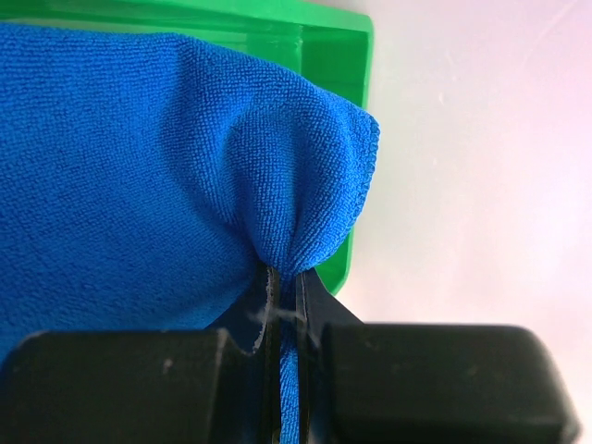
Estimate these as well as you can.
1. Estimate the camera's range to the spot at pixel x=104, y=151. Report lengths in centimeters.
12.0
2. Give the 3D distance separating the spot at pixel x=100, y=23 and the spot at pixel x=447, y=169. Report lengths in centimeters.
26.0
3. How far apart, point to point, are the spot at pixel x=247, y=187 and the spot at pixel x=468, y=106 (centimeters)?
22.4
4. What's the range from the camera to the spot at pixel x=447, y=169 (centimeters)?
30.2
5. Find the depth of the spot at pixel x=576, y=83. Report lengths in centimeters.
23.7
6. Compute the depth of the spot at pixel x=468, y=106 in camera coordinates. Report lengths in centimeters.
27.3
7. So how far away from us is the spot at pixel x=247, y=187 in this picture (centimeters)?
12.2
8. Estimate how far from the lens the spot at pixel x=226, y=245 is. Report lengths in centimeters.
13.4
